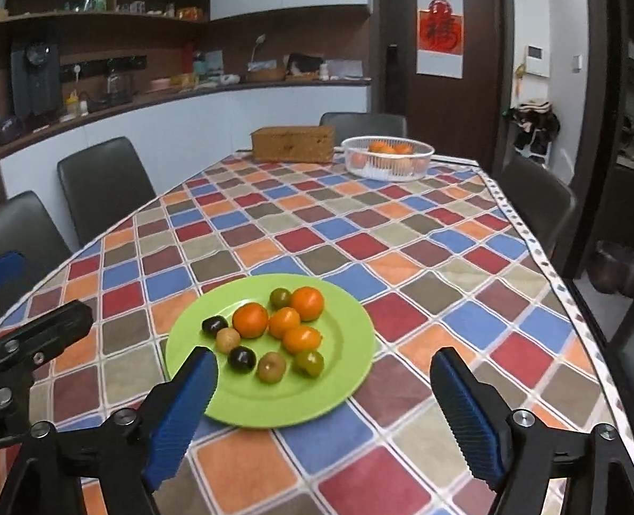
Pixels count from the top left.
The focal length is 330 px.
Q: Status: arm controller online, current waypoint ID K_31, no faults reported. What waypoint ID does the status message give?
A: K_31
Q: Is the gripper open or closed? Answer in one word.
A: Open
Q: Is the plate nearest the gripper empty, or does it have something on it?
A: It has small fruits on it
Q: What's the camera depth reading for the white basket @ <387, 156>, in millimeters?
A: Roughly 775mm.
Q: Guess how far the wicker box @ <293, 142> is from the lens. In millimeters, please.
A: Roughly 970mm.
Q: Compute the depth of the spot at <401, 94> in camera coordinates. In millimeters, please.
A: Roughly 2134mm.
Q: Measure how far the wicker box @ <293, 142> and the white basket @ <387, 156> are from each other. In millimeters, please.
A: Roughly 334mm.
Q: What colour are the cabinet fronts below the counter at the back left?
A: White
